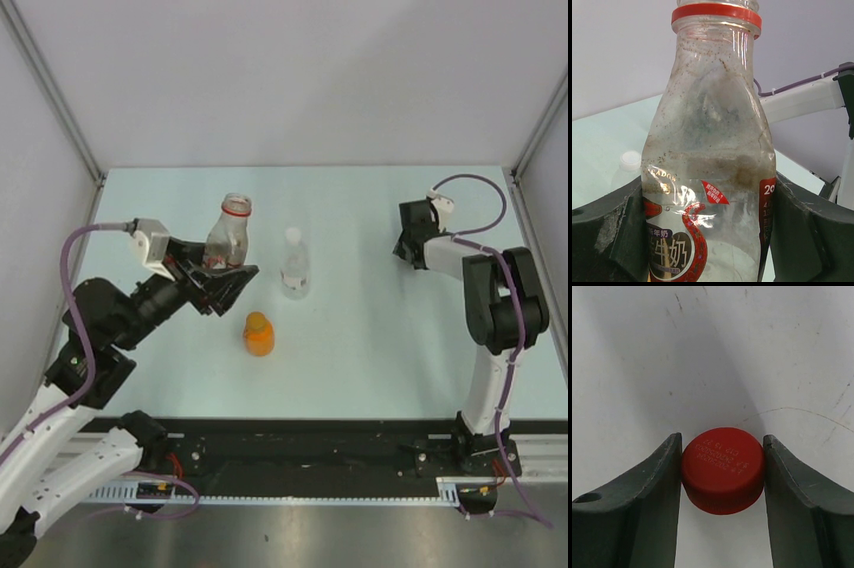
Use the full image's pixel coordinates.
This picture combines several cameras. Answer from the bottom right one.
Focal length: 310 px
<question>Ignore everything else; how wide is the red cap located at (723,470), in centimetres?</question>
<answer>3.5 centimetres</answer>
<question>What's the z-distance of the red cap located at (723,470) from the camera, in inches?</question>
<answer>5.1 inches</answer>
